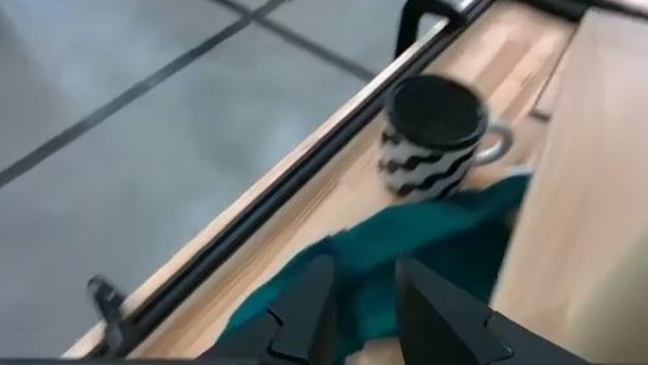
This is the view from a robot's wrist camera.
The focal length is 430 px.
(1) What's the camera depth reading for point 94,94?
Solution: 187 cm.
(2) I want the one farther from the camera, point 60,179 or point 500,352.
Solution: Point 60,179.
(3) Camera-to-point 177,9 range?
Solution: 224 cm.
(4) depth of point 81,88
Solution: 190 cm.
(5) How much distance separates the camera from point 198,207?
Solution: 150 cm.
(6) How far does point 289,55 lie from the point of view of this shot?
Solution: 199 cm.
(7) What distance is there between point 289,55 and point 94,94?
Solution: 87 cm.
